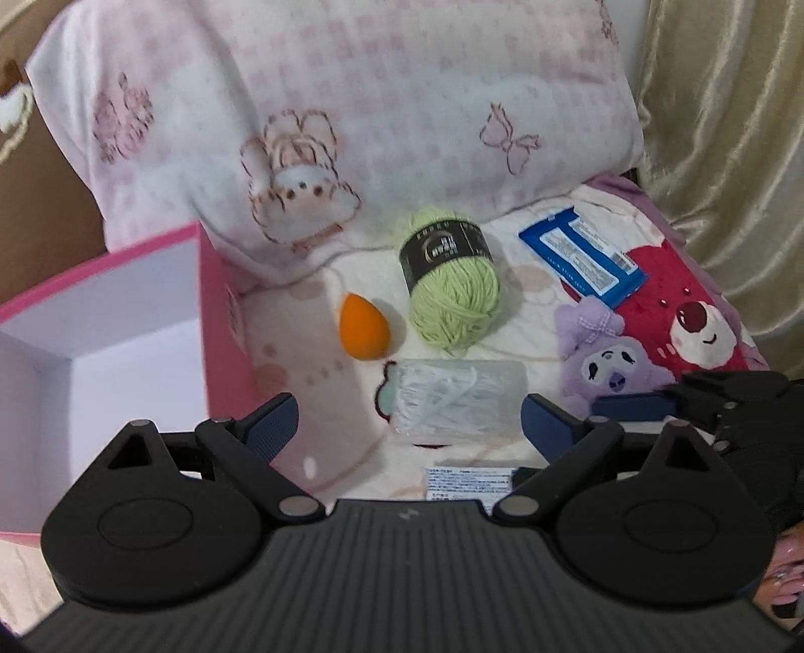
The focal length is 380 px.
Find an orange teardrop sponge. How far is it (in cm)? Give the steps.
Location: (364, 329)
Endpoints: (364, 299), (364, 359)
Apparent size = 359 - 299 = 60 px
Real size: about 4.5 cm
Depth = focal length * real size / apparent size = 380 * 4.5 / 60 = 28.5 cm
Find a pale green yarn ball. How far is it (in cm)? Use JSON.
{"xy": [456, 300], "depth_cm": 25.1}
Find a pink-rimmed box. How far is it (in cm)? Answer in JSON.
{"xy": [138, 332], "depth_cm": 28.1}
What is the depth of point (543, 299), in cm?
32.1
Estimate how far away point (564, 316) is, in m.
0.291
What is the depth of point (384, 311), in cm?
31.1
